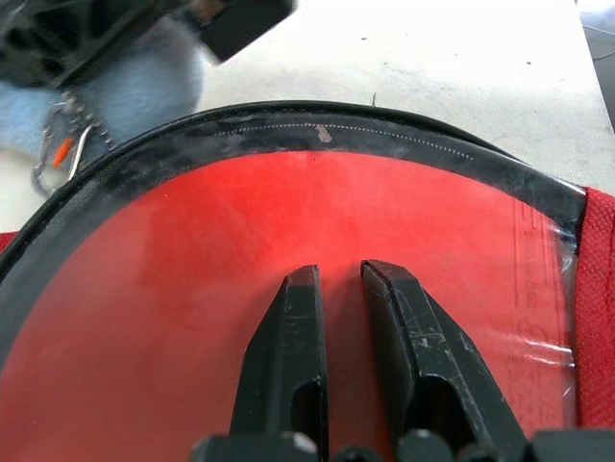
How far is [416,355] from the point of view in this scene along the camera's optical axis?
65mm

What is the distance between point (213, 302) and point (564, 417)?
0.098 m

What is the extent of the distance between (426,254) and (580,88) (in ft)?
0.416

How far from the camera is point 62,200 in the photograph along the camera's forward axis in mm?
118

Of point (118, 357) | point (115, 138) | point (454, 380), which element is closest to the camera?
point (454, 380)

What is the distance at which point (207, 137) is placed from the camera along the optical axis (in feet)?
0.426

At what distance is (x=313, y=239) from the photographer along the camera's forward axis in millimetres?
116

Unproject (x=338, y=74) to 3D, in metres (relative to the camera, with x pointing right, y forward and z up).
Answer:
(0.015, 0.180, 0.075)

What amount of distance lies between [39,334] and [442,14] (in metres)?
0.228

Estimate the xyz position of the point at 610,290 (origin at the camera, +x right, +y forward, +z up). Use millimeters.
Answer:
(88, 108, -17)

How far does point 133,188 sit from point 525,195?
12.6 centimetres

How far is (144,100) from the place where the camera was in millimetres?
137

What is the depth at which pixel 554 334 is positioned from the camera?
0.102m

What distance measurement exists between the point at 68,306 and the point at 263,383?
2.94 inches

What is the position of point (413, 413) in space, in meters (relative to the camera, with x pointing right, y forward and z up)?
(0.019, 0.066, -0.032)

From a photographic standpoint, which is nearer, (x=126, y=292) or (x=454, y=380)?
(x=454, y=380)

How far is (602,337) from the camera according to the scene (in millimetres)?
104

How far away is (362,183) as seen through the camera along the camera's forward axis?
0.124 m

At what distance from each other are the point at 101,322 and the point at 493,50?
204 millimetres

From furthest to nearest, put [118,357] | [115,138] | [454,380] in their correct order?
[115,138] > [118,357] > [454,380]

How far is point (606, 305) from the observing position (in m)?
0.107

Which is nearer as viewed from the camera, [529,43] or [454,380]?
[454,380]

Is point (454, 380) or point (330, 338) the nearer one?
point (454, 380)
